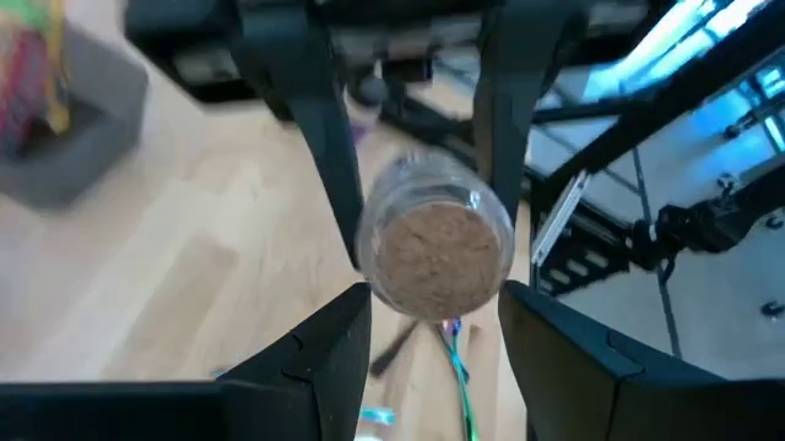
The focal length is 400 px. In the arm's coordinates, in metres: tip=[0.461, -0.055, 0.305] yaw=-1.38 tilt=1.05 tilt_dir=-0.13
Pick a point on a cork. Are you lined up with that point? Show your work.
Cork: pixel (443, 250)
Where the gripper would land, going straight down: (432, 293)
Error right in the picture ≈ -0.010 m (measured in the arm's xy plane; from this camera angle, the point appears right of the landing spot)
Error up in the picture ≈ 0.000 m
Picture right, in the arm's axes = (cos(yaw), sin(yaw)) = (cos(-1.38), sin(-1.38)) = (0.190, -0.982)
Picture up, in the arm's axes = (-sin(yaw), cos(yaw)) = (0.982, 0.190)
Move = error right * picture right + error up * picture up = -0.010 * (0.190, -0.982) + 0.000 * (0.982, 0.190) = (-0.002, 0.010) m
New position = tip + move = (0.461, -0.055) + (-0.002, 0.010) = (0.459, -0.045) m
Distance to move = sqrt((-0.002)^2 + 0.010^2) = 0.010 m
Lined up (within 0.02 m)? 0.010 < 0.02, so yes
